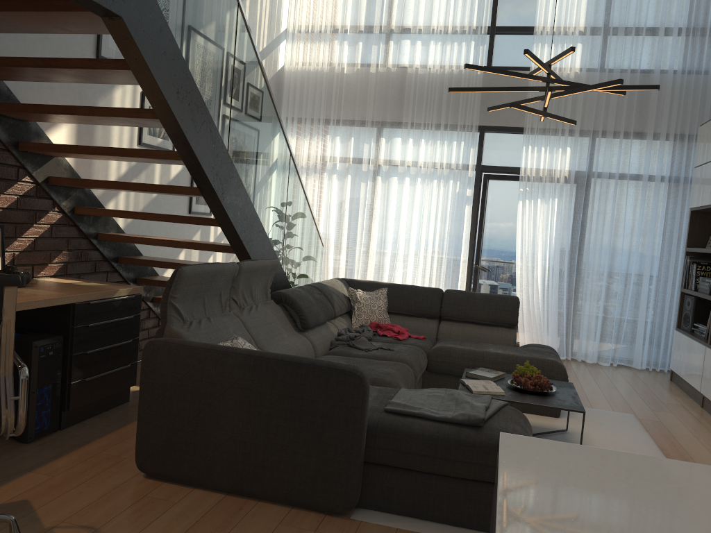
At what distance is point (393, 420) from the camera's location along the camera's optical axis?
2.70m

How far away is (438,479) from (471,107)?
497 centimetres

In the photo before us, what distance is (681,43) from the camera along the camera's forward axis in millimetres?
6224

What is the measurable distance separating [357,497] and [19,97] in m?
2.91

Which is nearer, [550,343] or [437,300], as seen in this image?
[437,300]

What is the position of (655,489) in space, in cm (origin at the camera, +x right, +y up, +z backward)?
(50, -37, -102)

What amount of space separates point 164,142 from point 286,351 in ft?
7.71

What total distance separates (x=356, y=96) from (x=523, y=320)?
10.3 feet

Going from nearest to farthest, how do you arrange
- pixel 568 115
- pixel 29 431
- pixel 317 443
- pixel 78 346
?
pixel 317 443 < pixel 29 431 < pixel 78 346 < pixel 568 115

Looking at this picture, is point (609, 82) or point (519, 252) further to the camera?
point (519, 252)

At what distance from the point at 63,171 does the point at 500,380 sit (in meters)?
3.10

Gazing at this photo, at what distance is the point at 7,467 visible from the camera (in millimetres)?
2838

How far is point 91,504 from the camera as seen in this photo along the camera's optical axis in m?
2.56

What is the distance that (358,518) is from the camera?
2.63 meters

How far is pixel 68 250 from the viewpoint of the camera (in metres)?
4.10

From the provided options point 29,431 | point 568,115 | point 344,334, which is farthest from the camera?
point 568,115

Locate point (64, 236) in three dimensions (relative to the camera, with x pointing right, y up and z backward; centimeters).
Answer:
(-190, 20, -403)

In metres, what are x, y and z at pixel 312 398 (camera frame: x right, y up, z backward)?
(-0.18, -0.56, -2.60)

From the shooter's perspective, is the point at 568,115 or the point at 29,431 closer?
the point at 29,431

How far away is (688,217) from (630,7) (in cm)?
225

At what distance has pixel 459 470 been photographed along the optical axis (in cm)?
258

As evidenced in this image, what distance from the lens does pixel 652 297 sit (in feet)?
21.0

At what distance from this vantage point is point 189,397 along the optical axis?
274cm
